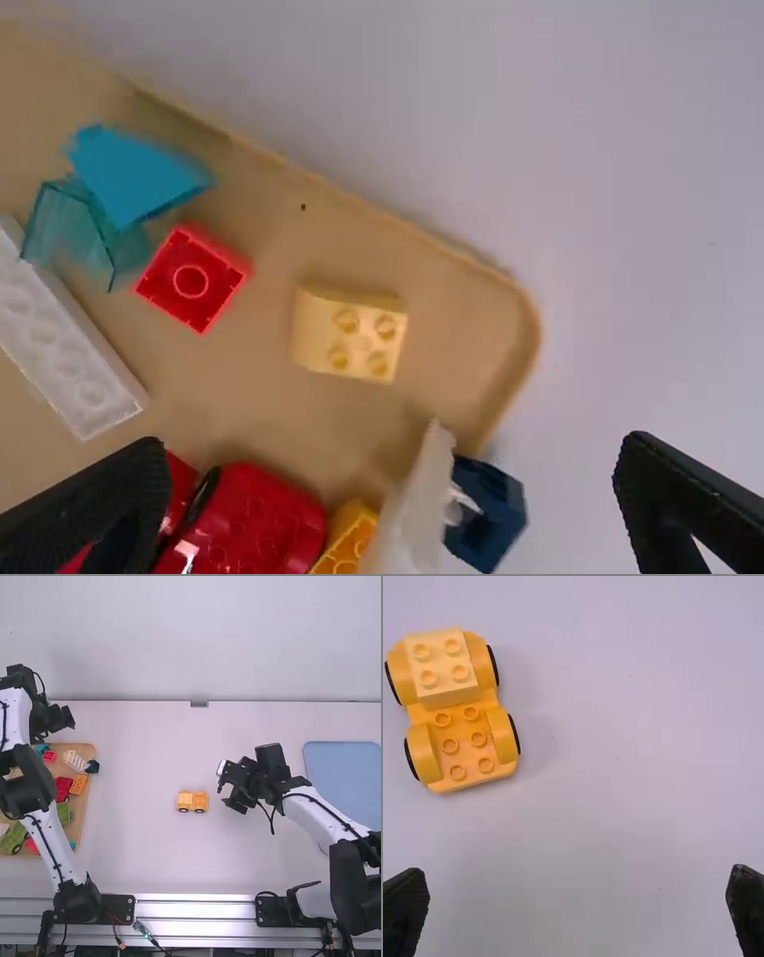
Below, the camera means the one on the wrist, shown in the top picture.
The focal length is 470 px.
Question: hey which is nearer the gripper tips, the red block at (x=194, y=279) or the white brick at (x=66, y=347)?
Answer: red block

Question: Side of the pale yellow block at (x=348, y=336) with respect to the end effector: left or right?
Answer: left

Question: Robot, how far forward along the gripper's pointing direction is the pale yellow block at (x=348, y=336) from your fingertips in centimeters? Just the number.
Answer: 9.9

